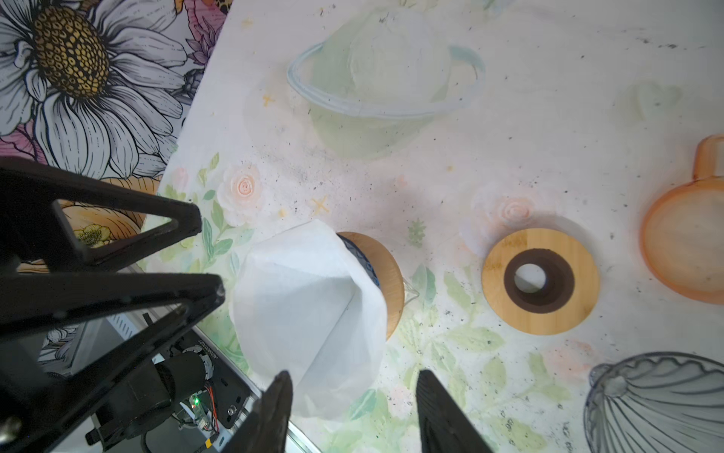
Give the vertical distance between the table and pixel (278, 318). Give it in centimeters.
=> 17.0
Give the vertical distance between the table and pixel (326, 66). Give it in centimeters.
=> 0.0
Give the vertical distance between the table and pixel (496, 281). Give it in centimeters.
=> 2.7
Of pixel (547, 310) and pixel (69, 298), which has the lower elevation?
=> pixel (547, 310)
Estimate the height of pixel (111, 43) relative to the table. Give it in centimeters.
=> 9.2
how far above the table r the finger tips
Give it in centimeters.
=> 23.7
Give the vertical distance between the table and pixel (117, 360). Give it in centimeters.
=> 26.3
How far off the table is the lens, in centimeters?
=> 32.7
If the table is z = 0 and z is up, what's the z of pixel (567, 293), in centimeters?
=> 2.8
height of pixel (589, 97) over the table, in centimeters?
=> 0.0
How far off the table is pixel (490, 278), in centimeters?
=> 2.6
